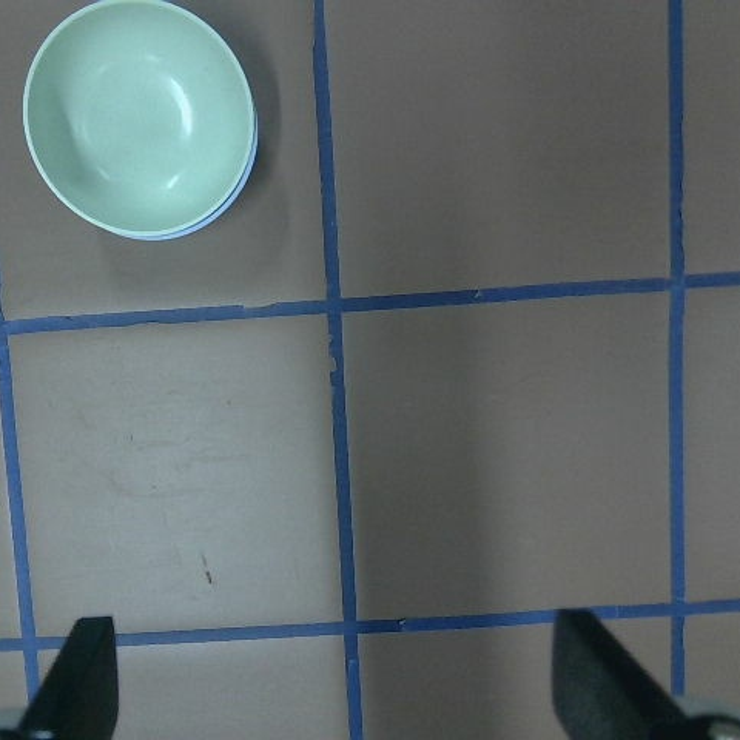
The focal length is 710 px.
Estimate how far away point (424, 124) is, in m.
0.495
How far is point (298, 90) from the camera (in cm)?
49.5
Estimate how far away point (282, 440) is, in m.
0.520
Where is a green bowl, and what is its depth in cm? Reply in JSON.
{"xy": [137, 99], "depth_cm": 48.2}
